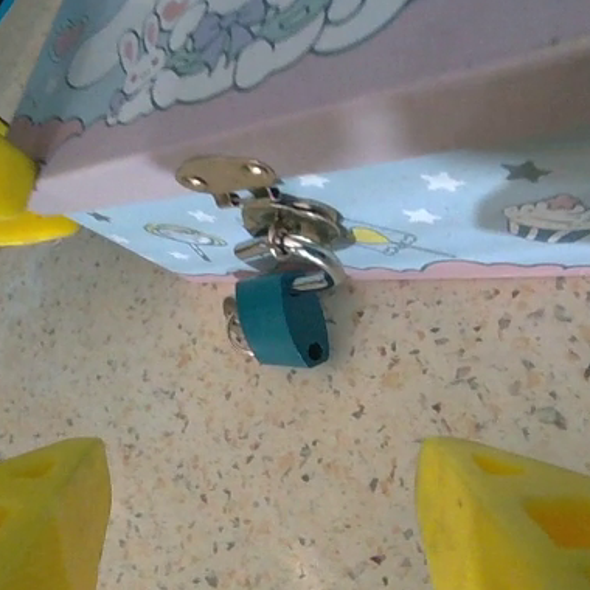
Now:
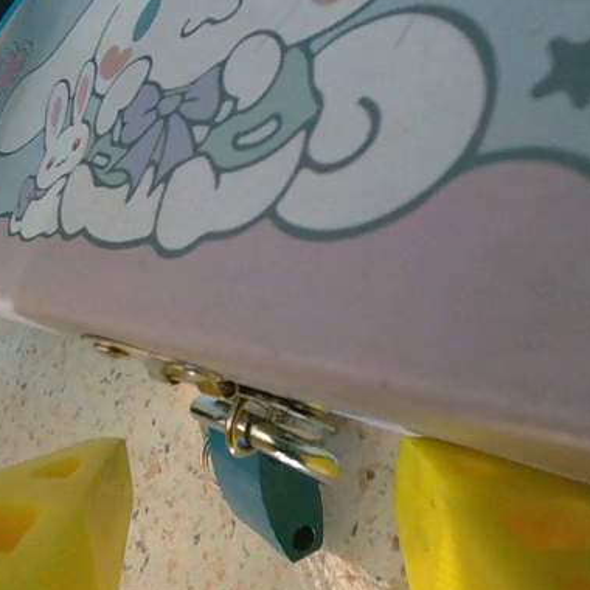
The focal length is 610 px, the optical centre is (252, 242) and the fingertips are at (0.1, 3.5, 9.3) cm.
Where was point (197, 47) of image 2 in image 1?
out of view
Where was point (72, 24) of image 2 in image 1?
out of view
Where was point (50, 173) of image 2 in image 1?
[136, 83]
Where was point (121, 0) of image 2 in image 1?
out of view
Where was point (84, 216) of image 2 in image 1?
[176, 94]
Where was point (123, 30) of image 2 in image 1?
out of view
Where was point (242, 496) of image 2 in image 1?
[268, 328]
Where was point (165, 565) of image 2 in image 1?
[203, 422]
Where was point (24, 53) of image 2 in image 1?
[80, 24]
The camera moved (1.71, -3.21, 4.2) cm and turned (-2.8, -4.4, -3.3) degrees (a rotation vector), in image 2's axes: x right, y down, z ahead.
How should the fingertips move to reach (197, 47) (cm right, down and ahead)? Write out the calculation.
Match in image 1: out of view, so can't triangulate
Depth by eye ≈ 7.5 cm
Right of the camera = (x - centre x) × depth / focal length = (197 - 252) × 7.5 / 610 = -0.7 cm
Down from the camera = (y - centre y) × depth / focal length = (47 - 242) × 7.5 / 610 = -2.4 cm
Offset = (right, down, depth) - fingertips = (-0.7, -2.4, 7.5) - (0.1, 3.5, 9.3) = (-0.8, -5.9, -1.8) cm
Between the fingers? no
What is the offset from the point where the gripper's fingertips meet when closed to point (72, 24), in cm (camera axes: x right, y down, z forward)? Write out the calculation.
Match in image 1: out of view, so can't triangulate
Depth by eye ≈ 11.4 cm
Right of the camera = (x - centre x) × depth / focal length = (72 - 252) × 11.4 / 610 = -3.4 cm
Down from the camera = (y - centre y) × depth / focal length = (24 - 242) × 11.4 / 610 = -4.1 cm
Offset = (right, down, depth) - fingertips = (-3.4, -4.1, 11.4) - (0.1, 3.5, 9.3) = (-3.5, -7.6, 2.1) cm
Between the fingers? no
